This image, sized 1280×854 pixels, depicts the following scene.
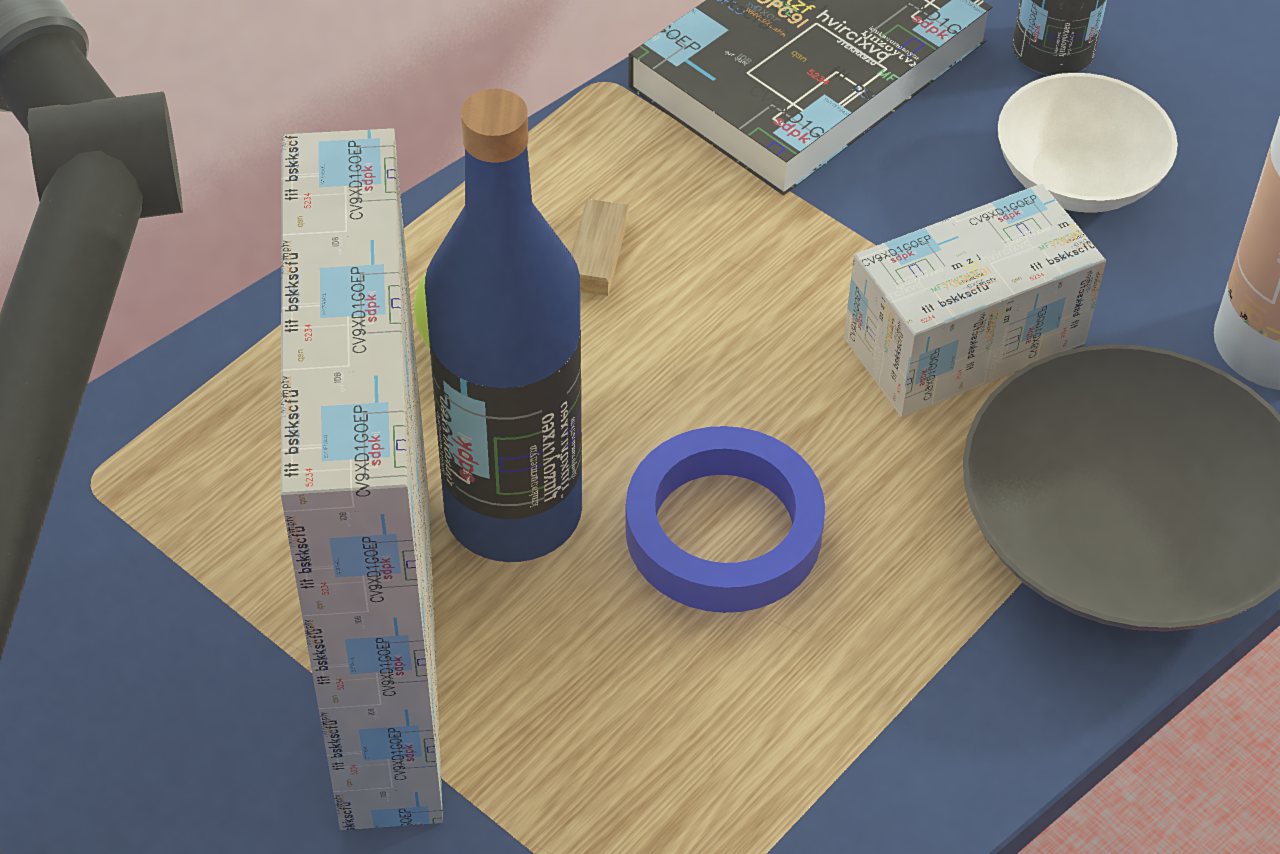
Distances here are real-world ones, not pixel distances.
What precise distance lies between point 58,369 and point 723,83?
56.6 cm

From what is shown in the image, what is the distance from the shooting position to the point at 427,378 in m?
1.37

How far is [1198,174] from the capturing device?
1479 millimetres

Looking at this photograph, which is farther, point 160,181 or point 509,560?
point 509,560

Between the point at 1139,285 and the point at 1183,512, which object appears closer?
the point at 1183,512

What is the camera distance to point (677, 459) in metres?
1.31

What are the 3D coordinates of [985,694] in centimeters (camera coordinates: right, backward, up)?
(18.0, -124.6, -13.9)

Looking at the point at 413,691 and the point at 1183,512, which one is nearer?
the point at 413,691

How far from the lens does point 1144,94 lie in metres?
1.47

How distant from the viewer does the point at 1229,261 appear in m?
1.44

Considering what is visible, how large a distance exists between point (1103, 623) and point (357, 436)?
442 millimetres

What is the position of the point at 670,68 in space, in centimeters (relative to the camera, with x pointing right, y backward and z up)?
(1.9, -148.7, 22.3)

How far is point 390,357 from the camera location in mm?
1013

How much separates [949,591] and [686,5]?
0.93 metres

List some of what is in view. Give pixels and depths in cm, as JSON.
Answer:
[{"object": "bottle", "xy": [505, 351], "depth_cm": 115.3}]

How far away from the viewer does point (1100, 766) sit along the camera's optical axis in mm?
1228

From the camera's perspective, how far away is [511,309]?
1139 mm

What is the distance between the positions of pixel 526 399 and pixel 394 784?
0.20 meters
